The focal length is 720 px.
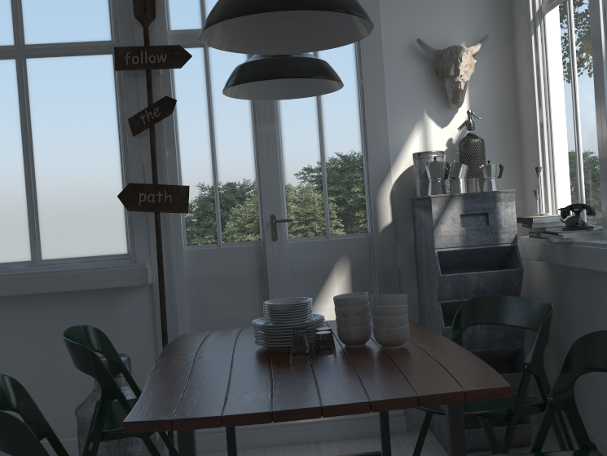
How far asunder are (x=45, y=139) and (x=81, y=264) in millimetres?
847

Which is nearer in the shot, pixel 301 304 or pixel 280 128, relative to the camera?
pixel 301 304

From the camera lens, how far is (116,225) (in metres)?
4.80

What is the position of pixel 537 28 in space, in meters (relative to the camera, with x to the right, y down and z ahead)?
(1.46, -1.24, 4.44)

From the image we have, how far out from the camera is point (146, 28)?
15.2 feet

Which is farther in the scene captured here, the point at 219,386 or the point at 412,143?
the point at 412,143

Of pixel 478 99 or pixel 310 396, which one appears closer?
pixel 310 396

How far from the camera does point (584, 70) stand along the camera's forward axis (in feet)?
12.9

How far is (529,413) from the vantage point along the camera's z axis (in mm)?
3076

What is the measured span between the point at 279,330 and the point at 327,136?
2256mm

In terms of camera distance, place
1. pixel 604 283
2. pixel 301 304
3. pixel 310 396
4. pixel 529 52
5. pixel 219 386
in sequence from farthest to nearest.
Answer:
pixel 529 52, pixel 604 283, pixel 301 304, pixel 219 386, pixel 310 396

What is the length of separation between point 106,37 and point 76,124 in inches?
23.7

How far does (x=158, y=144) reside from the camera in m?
4.72

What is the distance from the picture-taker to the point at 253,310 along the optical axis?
4.82 meters

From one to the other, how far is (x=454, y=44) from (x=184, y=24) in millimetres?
1795

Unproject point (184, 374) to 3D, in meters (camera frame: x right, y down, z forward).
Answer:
(-0.42, 0.52, 2.61)

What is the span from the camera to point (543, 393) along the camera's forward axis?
308cm

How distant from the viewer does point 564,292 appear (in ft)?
14.0

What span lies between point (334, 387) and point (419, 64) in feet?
10.1

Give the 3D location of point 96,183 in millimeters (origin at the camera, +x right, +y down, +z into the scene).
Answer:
(-1348, -293, 4785)

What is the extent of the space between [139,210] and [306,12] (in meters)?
2.06

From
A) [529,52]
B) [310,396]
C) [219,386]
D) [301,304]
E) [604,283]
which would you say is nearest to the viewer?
[310,396]

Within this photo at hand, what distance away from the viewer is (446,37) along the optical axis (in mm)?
4803
